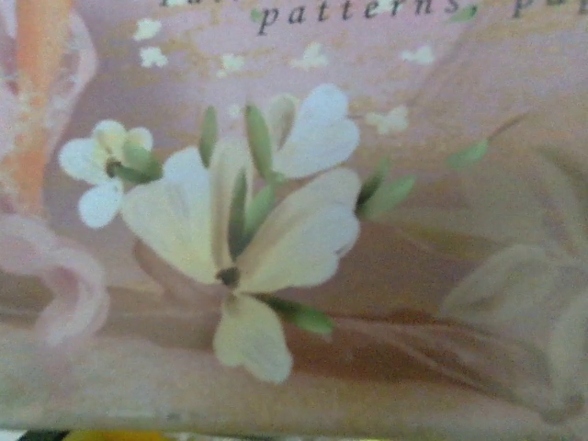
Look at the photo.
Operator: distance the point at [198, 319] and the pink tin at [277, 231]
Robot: 1.3 centimetres.
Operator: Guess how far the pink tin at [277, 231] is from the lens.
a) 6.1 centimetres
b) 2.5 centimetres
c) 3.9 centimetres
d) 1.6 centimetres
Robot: c
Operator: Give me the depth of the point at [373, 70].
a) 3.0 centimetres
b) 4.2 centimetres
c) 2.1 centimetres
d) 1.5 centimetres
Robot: b
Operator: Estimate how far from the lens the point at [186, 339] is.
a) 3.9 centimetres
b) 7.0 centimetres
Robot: a
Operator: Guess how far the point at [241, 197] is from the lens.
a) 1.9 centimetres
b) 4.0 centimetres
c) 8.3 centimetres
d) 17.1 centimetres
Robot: b
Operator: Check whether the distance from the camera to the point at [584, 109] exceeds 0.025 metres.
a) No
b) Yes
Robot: b
